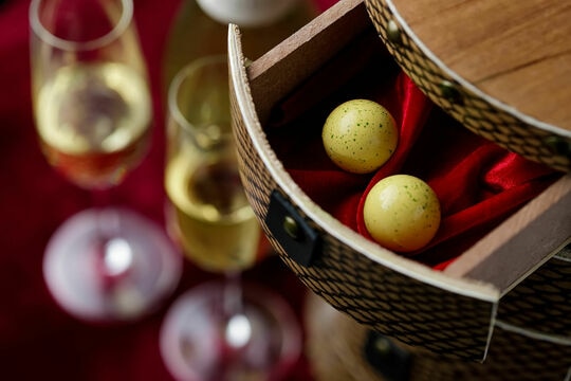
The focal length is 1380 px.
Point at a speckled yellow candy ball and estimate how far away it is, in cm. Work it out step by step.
Pixel: (402, 213)
Opposite edges: (376, 183), (426, 243)
Size in the image = sqrt((426 - 376)**2 + (243 - 183)**2) = 78 px
Physical size ~ 2.5 cm
Depth = focal length * physical size / size in the image = 1380 * 2.5 / 78 = 44.2 cm
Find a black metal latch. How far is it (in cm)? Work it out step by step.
Pixel: (291, 230)
Opposite edges: (270, 197), (311, 260)
Size in the image = sqrt((311 - 270)**2 + (260 - 197)**2) = 75 px
Physical size ~ 2.3 cm
Depth = focal length * physical size / size in the image = 1380 * 2.3 / 75 = 42.3 cm
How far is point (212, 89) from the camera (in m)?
0.683
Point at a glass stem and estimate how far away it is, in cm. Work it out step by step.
Pixel: (233, 294)
Opposite edges: (231, 318), (234, 271)
Size in the image = sqrt((234 - 231)**2 + (318 - 271)**2) = 47 px
Physical size ~ 2.6 cm
Depth = focal length * physical size / size in the image = 1380 * 2.6 / 47 = 76.3 cm
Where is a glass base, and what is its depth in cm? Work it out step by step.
Pixel: (110, 266)
Opposite edges: (43, 265), (181, 266)
Size in the image = sqrt((181 - 43)**2 + (266 - 265)**2) = 138 px
Physical size ~ 7.7 cm
Depth = focal length * physical size / size in the image = 1380 * 7.7 / 138 = 77.0 cm
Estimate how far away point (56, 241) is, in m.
0.768
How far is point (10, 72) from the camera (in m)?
0.774
